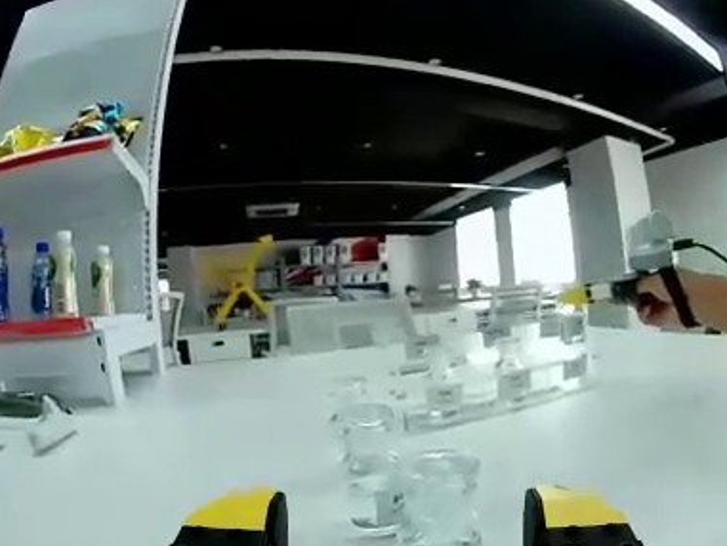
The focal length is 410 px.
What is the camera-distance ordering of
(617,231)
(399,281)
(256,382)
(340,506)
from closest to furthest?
1. (340,506)
2. (256,382)
3. (617,231)
4. (399,281)

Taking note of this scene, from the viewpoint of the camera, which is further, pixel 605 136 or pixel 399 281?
pixel 399 281

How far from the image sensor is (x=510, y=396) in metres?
0.502

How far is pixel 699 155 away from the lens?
3.744 meters

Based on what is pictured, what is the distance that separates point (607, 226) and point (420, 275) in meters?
2.886

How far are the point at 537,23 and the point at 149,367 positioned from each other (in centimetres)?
328.7

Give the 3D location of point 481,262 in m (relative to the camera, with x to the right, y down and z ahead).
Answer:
(1.805, -0.171, 6.014)

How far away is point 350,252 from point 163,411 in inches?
211.03

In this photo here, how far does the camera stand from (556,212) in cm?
540.4

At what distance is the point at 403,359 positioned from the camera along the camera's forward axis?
51.9 cm

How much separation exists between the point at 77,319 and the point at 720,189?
583.4 cm

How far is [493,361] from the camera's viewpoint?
524 millimetres

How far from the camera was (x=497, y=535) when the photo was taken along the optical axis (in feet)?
0.730

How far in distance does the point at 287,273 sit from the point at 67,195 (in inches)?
208.26

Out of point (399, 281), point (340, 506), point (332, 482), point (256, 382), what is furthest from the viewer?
point (399, 281)

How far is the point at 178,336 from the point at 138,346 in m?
1.658

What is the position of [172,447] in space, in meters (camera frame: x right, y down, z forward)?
(-0.248, 0.215, 0.439)

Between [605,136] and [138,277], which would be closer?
[138,277]

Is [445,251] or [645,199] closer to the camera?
[645,199]

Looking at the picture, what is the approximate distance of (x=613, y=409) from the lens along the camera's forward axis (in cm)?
42.3

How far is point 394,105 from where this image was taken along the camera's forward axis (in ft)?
12.283

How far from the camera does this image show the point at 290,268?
6.118 metres

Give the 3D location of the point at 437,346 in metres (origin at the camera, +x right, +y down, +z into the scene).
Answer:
(0.100, 0.099, 0.532)
